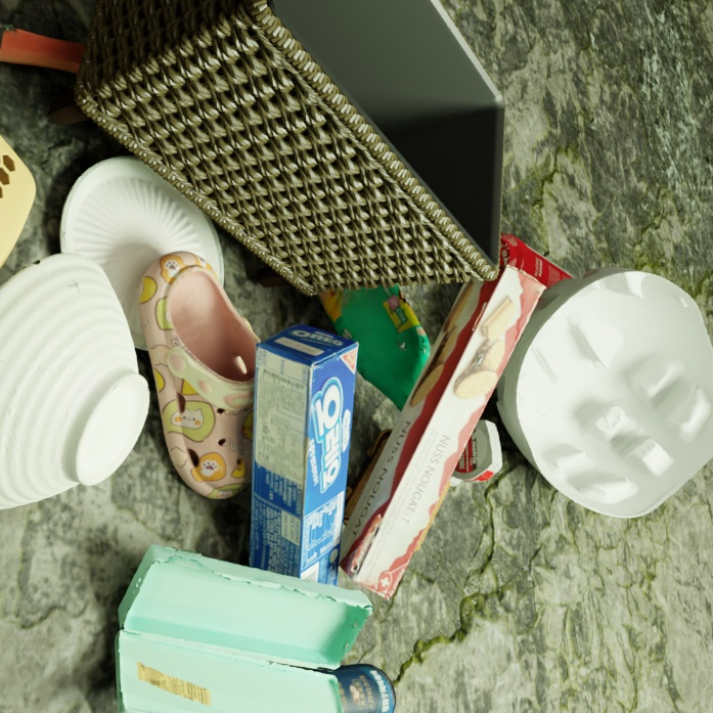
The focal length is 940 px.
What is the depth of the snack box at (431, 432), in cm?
75.2
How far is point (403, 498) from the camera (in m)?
0.827
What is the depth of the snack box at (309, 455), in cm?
70.7
